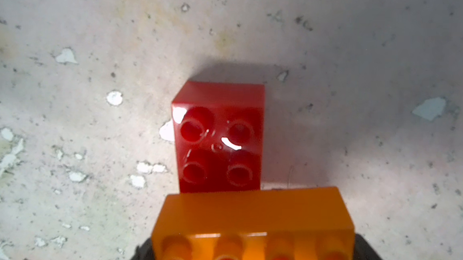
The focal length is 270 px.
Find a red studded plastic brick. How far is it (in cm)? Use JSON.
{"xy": [218, 111], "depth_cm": 9.0}
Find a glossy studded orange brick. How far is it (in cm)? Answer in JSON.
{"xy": [247, 248], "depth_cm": 8.1}
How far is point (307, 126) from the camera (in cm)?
11.4
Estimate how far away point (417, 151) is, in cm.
11.5
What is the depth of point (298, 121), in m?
0.113
